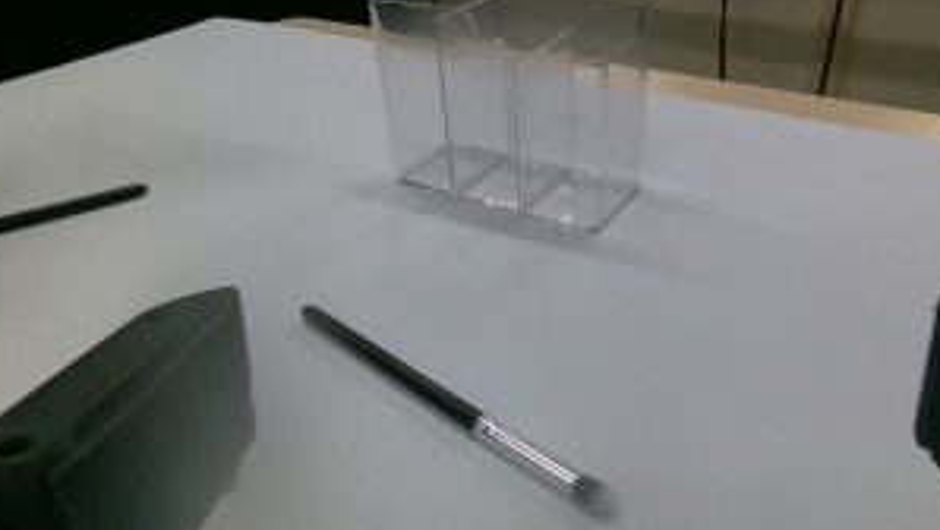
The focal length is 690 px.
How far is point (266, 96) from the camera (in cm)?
50.9
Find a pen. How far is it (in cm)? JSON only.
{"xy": [578, 487], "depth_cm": 20.6}
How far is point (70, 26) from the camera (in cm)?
91.0
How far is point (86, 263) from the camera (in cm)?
32.8
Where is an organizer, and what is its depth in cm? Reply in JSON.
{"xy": [509, 55], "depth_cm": 30.4}
